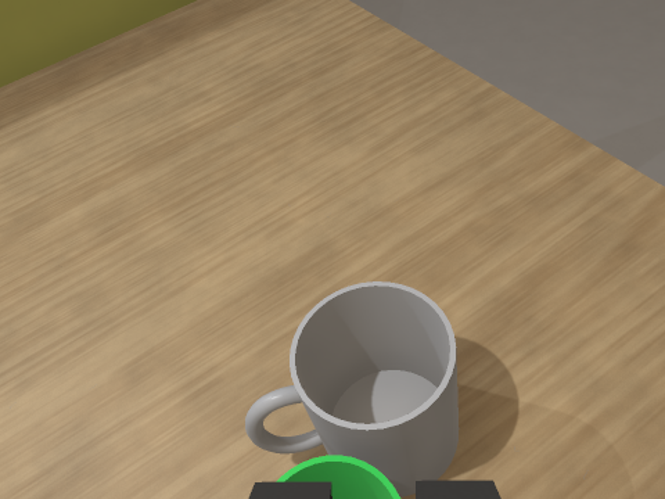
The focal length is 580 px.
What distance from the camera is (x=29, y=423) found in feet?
1.427

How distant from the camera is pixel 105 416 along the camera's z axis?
42.7 centimetres

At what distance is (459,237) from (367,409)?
16.4 centimetres

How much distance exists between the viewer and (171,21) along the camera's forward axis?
2.625ft

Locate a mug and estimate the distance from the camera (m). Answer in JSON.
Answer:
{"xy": [371, 380], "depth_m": 0.401}

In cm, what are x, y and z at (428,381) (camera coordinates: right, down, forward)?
(6.5, 9.0, 39.3)

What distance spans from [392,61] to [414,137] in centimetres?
13.6

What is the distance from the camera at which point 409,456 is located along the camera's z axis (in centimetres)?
30.7

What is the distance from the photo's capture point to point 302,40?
711 mm

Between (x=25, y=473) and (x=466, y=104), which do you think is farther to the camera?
(x=466, y=104)

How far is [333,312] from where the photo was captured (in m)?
0.337

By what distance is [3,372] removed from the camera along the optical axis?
0.469m

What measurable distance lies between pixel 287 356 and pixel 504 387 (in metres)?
0.156

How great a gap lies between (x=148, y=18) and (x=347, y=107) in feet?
1.207

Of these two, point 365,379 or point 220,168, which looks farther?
point 220,168

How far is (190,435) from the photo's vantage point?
15.94 inches

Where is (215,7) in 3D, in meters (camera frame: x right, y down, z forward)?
(-0.159, -0.329, 0.805)

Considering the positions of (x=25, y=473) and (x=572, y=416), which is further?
(x=25, y=473)
